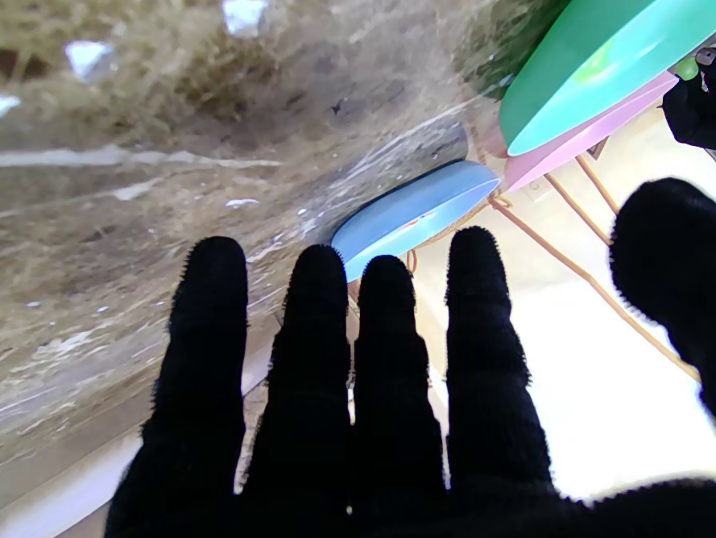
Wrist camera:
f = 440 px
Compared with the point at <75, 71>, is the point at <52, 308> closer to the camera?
No.
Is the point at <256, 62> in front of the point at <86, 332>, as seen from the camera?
Yes.
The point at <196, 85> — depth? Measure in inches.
~3.8 inches.
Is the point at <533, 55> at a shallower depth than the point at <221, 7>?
No.
